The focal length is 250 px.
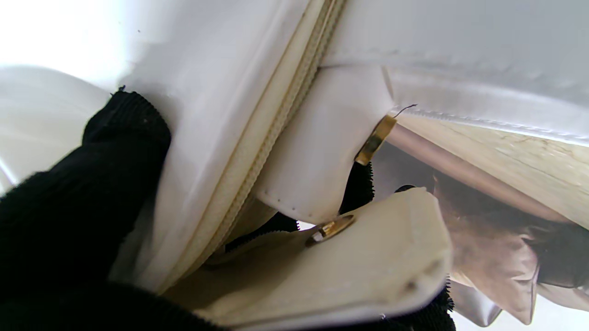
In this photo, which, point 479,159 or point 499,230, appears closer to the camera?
point 479,159

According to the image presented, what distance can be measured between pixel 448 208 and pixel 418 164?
8.7cm

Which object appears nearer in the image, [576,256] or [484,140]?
[484,140]

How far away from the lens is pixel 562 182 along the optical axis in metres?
0.217

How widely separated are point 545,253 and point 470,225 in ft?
0.381

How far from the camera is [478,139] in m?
0.242

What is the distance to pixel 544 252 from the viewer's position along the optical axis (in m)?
0.386

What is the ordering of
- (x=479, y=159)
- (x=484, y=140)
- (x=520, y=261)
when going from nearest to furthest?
(x=484, y=140), (x=479, y=159), (x=520, y=261)

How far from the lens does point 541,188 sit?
289 millimetres

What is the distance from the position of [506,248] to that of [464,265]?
7.0 cm

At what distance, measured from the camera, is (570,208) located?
30.9cm

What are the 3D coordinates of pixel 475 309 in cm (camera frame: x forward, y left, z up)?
(40.3, -30.4, -21.9)

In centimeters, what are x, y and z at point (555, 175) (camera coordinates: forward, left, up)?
(20.8, -22.5, -0.1)

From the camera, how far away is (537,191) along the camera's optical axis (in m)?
0.319

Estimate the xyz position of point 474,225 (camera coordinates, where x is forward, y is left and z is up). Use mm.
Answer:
(402, -300, -83)

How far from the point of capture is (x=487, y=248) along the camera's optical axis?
0.399 m

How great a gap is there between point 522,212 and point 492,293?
13.8 centimetres

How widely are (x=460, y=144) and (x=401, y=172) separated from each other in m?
0.114

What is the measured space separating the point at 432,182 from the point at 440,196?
2.5 cm

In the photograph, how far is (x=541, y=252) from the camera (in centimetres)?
38.6

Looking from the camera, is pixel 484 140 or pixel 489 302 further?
pixel 489 302

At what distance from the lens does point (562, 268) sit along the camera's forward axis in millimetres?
382

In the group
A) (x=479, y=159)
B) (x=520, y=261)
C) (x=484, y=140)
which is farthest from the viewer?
(x=520, y=261)
